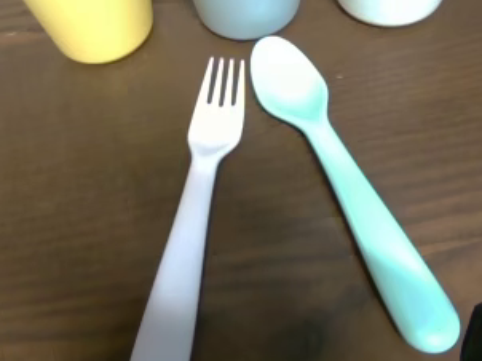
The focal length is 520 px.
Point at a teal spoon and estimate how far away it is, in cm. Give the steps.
Pixel: (291, 88)
Edge pixels: (260, 40), (448, 348)
Apparent size = sqrt((448 - 260)^2 + (348 - 40)^2) = 361 px
True size: about 16.5 cm
Depth = focal length * true size / apparent size = 520 * 16.5 / 361 = 23.8 cm
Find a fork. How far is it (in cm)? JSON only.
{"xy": [160, 360], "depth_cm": 19.5}
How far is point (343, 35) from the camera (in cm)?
27.6
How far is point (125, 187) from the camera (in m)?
0.24
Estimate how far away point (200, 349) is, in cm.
20.0
